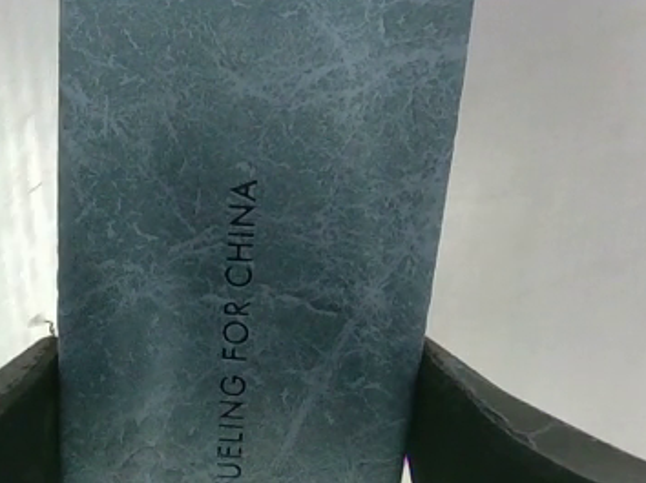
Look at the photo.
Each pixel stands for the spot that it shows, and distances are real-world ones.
Straight-line distance, the spot at (572, 236) to the spot at (322, 194)?

About 99 millimetres apart.

Distance of the spot at (345, 465) relative to the spot at (207, 367)?

31 millimetres or so.

Between the spot at (488, 81) and the spot at (376, 206), how far is it?

Somewhere around 78 millimetres.

What is the depth value of the spot at (322, 194)?

The camera is 116 millimetres from the spot at (322, 194).

Find which of the spot at (572, 236) and the spot at (384, 226) lies farther from the camera.

The spot at (572, 236), by depth.

Need to know if the spot at (207, 367) is further from the camera than the spot at (488, 81). Reply YES or NO.

NO

Are the camera and the spot at (345, 465) less than 80 millimetres apart? Reply YES or NO.

NO

Is the spot at (376, 206) at less than 200 millimetres from the camera? Reply YES or NO.

YES

